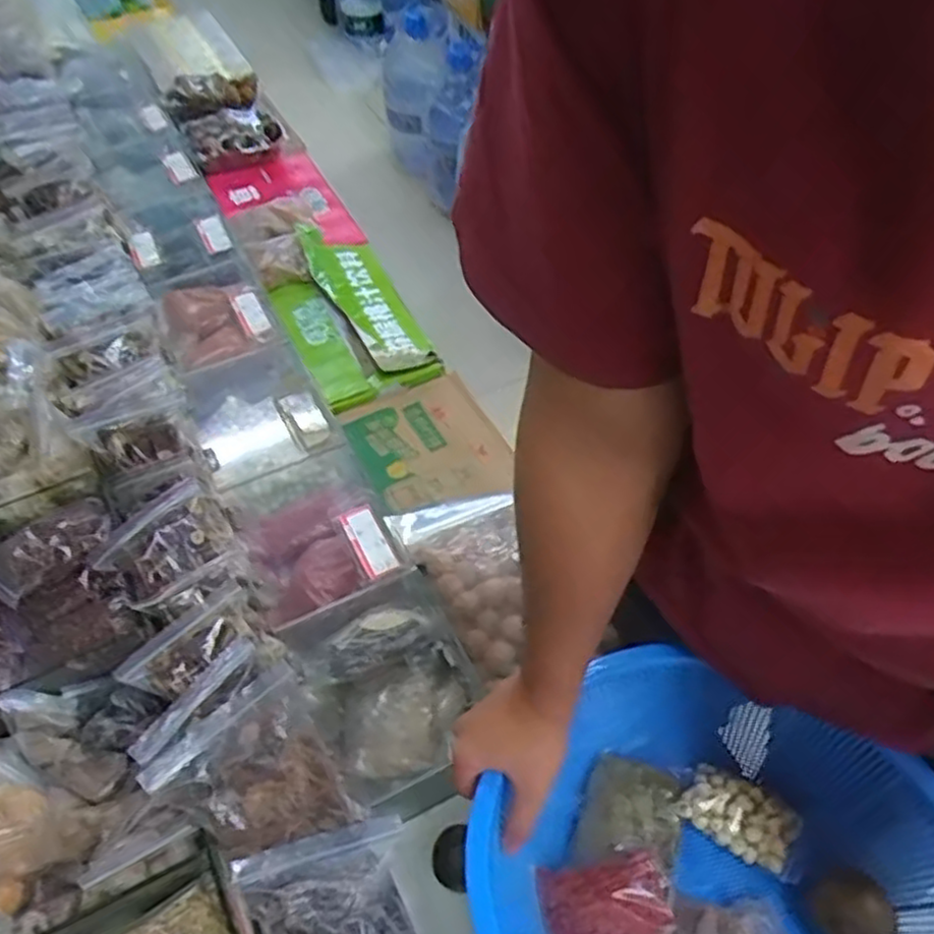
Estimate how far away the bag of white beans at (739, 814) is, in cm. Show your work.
Opposite edges: (679, 796), (792, 871)
Real span ≈ 11.2 cm
Apparent span = √((792 - 679)² + (871 - 796)²) = 136 px
Focal length ≈ 740 px
Depth = focal length · real span / apparent span = 740 · 11.2 / 136 = 60.9 cm
